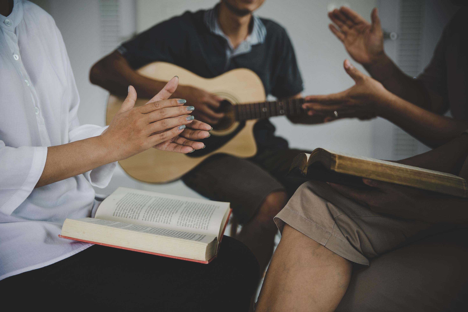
**The open book at (154,224) further away than the white blouse sleeve at (84,129)? Write 1 for yes and 0 for no.**
0

**Distance, the open book at (154,224) to the acoustic guitar at (222,133)? Give it in centimeters. Digits only.**
58.5

**What distance separates the point at (260,106) from the camera? Give it in centimeters. Digits only.**
109.9

**Along the viewing direction, how far away is the acoustic guitar at (222,133)? Give it in centimeters. Digits only.**
111.1

**Is it the case that the point at (166,170) lies farther from the camera than the point at (455,253)? Write 1 for yes and 0 for no.**
1

**From the viewpoint of this shot, is the point at (370,227) under 30 cm away? Write 1 for yes and 0 for no.**
0

